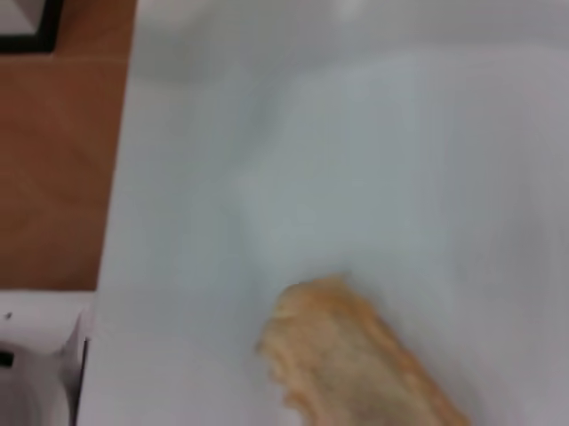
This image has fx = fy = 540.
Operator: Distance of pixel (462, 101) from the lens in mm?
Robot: Estimated at 330 mm.
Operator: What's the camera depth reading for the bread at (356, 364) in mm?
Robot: 257 mm or so.
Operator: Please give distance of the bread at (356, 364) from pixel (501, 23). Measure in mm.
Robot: About 240 mm.
